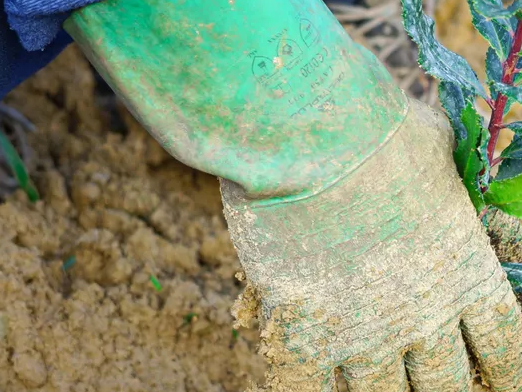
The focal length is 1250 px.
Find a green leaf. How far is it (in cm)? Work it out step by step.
Pixel: (464, 136)
Endpoints: (453, 83), (480, 208)
Apparent size = √((480 − 453)² + (208 − 83)²) = 128 px
True size ≈ 6.0 cm
Distance from the camera = focal length × true size ÷ apparent size = 1250 × 6.0 ÷ 128 = 58.6 cm
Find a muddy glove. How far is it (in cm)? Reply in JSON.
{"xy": [320, 198], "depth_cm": 56.4}
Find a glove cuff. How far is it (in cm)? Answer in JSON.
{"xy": [242, 67], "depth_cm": 55.0}
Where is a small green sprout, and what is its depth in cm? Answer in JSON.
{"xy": [14, 161], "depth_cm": 77.5}
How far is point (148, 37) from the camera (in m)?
0.551
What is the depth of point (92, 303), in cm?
72.8
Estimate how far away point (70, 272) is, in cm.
75.4
